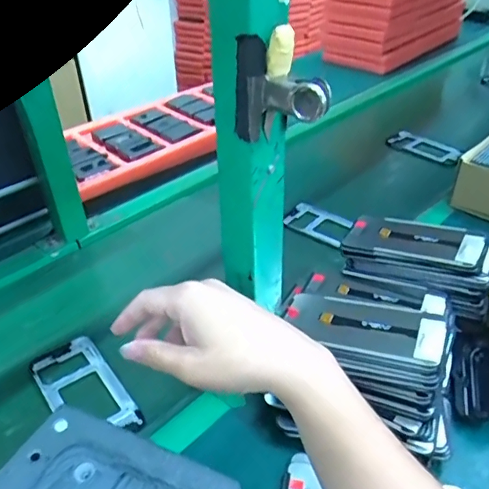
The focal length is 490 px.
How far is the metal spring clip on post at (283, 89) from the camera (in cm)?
34.4
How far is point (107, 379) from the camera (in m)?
0.549
